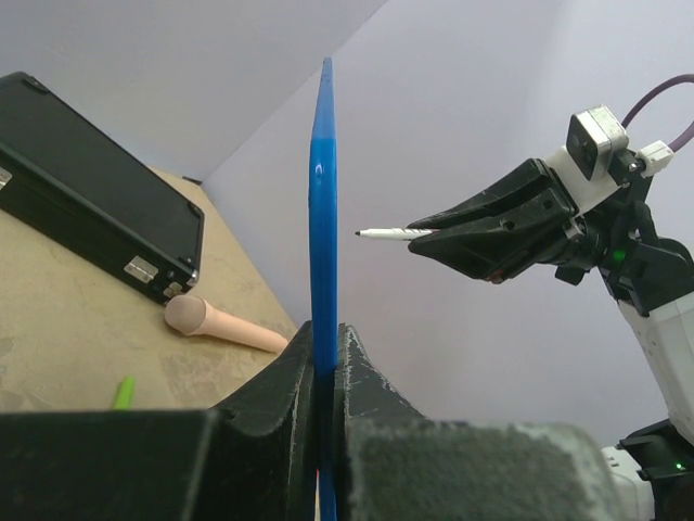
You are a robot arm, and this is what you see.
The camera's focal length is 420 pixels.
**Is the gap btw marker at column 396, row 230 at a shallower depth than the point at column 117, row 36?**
yes

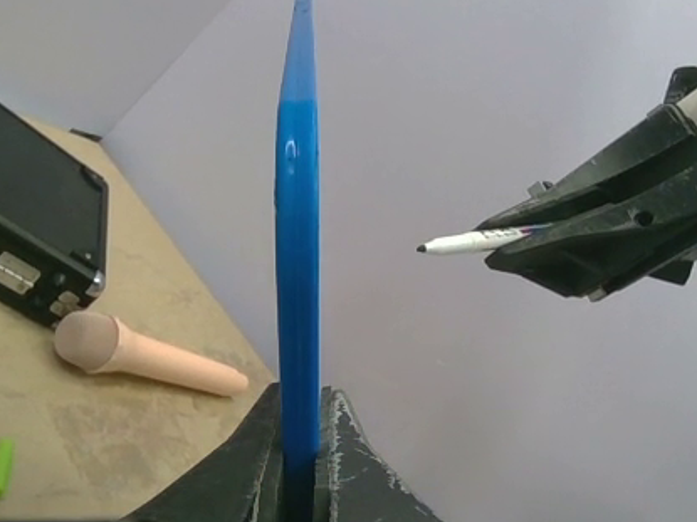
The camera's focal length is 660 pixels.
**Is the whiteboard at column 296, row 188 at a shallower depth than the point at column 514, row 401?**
yes

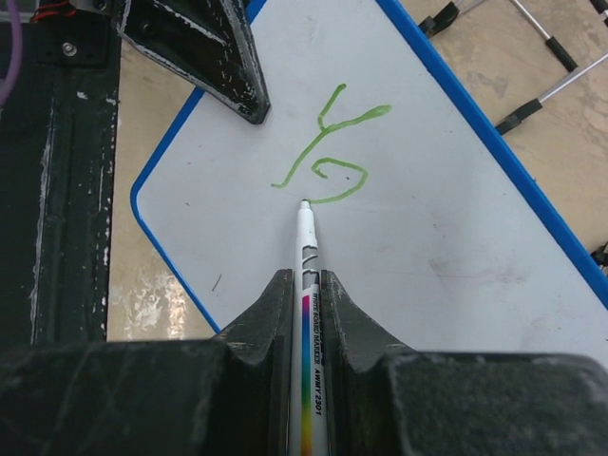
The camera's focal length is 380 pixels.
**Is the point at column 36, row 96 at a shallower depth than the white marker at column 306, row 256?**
no

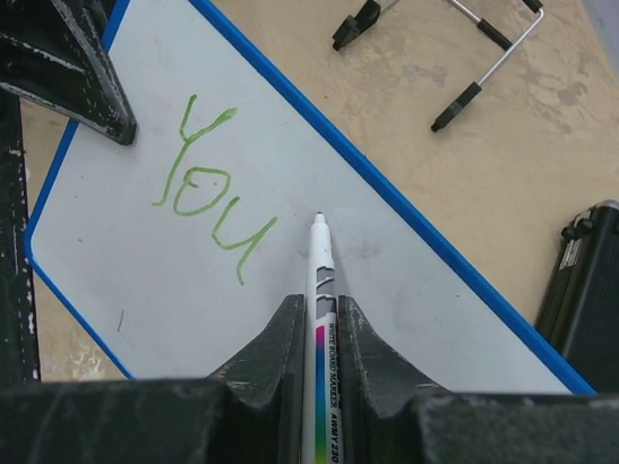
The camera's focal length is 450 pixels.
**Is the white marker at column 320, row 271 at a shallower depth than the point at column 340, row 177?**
yes

